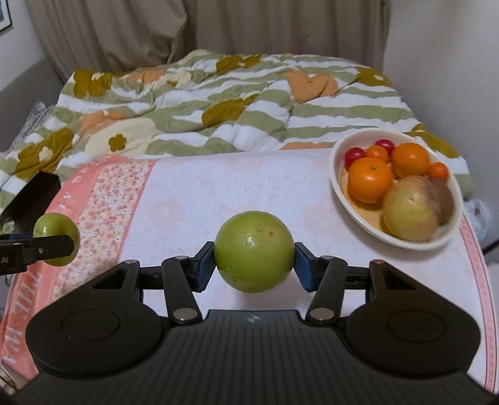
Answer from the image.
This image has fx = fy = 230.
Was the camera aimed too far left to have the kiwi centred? yes
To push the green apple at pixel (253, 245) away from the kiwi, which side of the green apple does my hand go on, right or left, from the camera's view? right
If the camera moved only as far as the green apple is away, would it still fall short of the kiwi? yes
